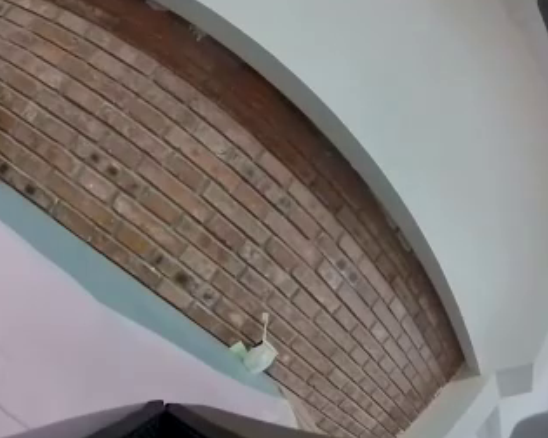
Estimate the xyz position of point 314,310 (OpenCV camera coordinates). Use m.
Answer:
(0.144, 0.294, 0.884)

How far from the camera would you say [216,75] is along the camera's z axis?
72.6 cm

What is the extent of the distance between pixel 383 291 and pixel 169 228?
801 millimetres

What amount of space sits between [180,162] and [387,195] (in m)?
0.61

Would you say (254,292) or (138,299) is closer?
(138,299)

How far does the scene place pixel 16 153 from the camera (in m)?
0.49

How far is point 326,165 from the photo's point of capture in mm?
873

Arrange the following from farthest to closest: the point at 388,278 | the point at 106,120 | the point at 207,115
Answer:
the point at 388,278, the point at 207,115, the point at 106,120

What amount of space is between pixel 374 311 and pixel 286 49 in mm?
887

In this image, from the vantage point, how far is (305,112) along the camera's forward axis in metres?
0.78

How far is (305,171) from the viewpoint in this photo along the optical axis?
0.84 meters

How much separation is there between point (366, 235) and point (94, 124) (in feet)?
2.96

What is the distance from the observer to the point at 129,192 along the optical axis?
630 mm

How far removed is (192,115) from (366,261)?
0.72 metres

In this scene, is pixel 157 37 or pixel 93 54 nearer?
pixel 93 54

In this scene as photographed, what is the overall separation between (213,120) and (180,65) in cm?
18.5

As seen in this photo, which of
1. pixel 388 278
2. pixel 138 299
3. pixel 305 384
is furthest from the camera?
pixel 388 278

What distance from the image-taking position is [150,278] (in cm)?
65.7

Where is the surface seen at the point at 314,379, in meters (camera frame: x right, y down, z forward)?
(0.187, 0.578, 0.916)

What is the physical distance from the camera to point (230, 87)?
0.74 meters

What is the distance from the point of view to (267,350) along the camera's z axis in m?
0.71

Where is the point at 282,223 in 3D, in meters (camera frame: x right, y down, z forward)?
(0.026, 0.012, 0.817)
